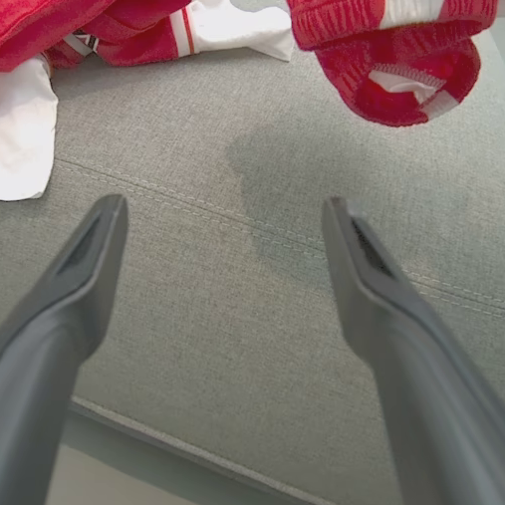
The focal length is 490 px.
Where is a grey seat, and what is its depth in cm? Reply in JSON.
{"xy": [216, 134], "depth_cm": 33.1}
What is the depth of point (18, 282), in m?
0.34
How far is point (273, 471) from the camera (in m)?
0.36
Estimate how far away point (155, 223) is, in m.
0.30
